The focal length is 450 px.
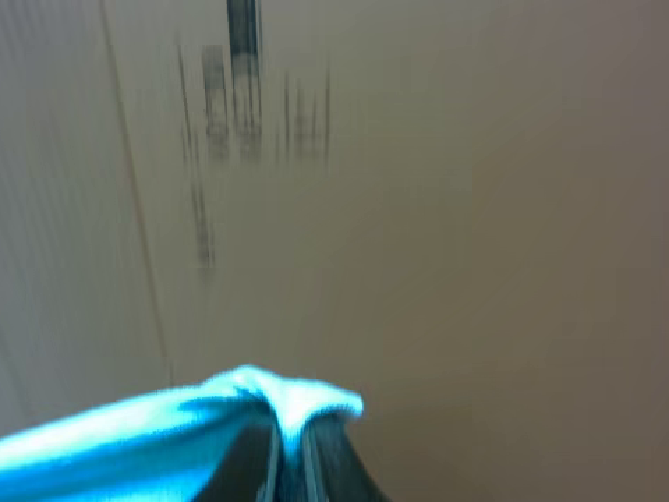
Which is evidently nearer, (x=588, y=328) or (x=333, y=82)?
(x=333, y=82)

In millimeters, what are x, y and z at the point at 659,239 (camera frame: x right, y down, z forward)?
(262, -10, 391)

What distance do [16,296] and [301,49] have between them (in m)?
0.316

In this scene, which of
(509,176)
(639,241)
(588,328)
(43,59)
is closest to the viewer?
(43,59)

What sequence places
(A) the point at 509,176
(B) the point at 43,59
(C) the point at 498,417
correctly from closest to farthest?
(B) the point at 43,59 < (A) the point at 509,176 < (C) the point at 498,417

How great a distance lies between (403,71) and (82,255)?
29.2 cm

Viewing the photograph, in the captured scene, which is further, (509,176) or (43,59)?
(509,176)

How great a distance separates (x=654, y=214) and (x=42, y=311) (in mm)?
517

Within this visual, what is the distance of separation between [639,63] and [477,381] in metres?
0.284

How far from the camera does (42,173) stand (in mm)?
329

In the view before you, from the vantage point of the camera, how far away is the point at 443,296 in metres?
0.399

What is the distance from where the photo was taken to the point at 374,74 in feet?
1.069

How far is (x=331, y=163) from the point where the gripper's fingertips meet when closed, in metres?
0.273

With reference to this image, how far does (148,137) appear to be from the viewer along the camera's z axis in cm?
32.7

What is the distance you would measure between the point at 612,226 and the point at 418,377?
0.671 ft

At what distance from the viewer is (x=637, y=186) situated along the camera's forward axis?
1.223ft

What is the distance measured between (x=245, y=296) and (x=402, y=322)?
5.47 inches

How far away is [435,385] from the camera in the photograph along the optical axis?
435mm

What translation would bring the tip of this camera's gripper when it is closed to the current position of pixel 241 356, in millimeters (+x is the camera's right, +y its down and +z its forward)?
(-76, 62, 315)

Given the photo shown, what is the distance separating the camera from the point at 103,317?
0.382 meters

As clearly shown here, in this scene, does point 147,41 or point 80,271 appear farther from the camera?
point 80,271

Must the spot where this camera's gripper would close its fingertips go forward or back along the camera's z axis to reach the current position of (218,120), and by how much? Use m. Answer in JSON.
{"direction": "forward", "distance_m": 0.234}

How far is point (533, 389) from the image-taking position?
17.49 inches

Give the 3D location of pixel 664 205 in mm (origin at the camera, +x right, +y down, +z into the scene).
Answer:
(258, -36, 380)

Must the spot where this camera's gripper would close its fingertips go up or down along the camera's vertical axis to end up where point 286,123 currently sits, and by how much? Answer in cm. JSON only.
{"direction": "up", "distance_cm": 12.9}

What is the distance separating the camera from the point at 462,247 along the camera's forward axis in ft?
1.256

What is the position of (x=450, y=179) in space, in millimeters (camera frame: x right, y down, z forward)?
(89, -56, 360)
